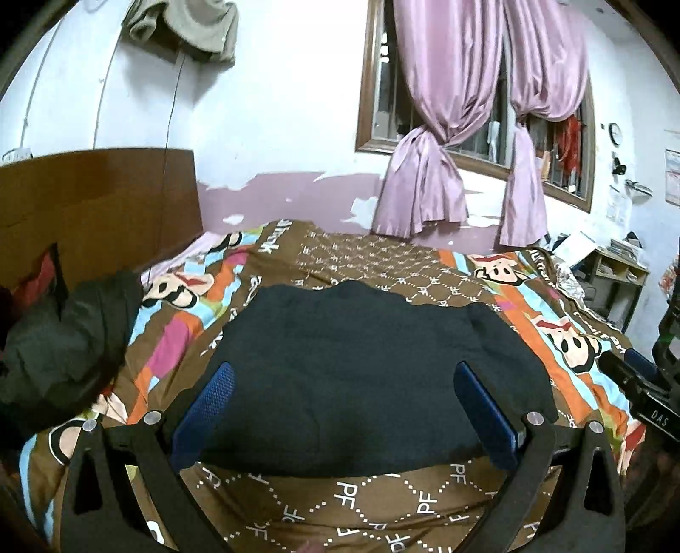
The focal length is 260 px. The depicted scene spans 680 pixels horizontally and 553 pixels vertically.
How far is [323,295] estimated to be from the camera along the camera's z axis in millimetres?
398

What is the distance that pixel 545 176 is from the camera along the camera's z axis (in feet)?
3.815

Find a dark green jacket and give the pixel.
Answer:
[63, 340]

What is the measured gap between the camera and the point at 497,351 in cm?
36.8

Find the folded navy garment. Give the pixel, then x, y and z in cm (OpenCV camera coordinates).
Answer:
[365,374], at (2.6, 9.8, 27.8)

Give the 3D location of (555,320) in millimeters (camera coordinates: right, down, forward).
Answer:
(794, 123, 722)

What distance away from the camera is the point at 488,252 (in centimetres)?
137.3

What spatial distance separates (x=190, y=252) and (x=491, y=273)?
55.56 inches

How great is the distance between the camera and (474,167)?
1.180m

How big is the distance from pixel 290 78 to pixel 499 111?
122.3cm

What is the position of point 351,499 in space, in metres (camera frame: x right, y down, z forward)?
(0.012, 0.252, 0.235)

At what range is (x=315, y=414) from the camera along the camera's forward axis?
24.3 centimetres

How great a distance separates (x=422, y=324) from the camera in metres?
0.358

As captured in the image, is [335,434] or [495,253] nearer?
[335,434]

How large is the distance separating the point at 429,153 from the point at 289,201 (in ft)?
2.485

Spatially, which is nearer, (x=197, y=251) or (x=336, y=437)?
(x=336, y=437)

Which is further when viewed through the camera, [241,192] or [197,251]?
[241,192]

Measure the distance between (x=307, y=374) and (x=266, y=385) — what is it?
4.7cm

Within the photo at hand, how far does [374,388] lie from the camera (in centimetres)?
26.6
